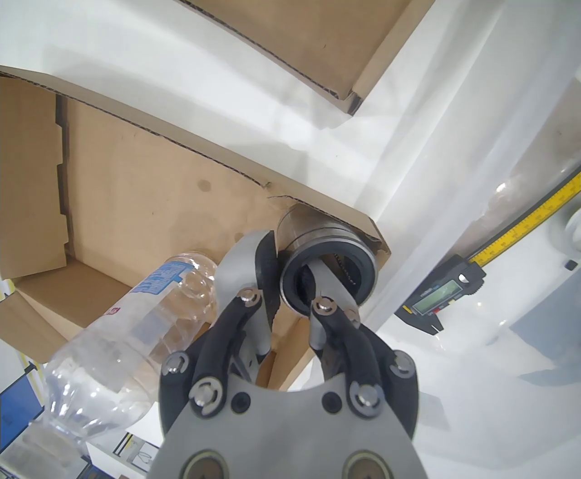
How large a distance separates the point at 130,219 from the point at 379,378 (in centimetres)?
25.9

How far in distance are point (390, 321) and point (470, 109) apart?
19.0cm

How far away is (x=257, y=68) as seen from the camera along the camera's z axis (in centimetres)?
14.9

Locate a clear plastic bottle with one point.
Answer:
(136, 325)

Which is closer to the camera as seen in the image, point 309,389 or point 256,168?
point 309,389

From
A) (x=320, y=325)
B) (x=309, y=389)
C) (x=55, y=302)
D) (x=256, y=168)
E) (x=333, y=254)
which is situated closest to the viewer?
(x=309, y=389)

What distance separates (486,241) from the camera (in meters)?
0.170

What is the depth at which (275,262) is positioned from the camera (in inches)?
4.74

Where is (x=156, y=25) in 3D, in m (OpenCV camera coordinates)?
(-0.096, -0.166, 0.146)

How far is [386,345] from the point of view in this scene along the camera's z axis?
8.0 cm

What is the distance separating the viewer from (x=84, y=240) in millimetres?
247

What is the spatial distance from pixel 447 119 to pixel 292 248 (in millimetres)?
141

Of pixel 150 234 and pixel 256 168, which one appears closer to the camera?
pixel 256 168

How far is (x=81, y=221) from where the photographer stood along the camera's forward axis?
0.772 ft

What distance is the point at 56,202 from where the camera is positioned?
0.695 ft

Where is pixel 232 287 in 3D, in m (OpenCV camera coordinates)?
(-0.026, 0.019, 0.104)

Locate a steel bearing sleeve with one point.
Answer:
[326,253]

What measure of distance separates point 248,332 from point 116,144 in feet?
0.711

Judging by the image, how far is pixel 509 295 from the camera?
0.611 ft
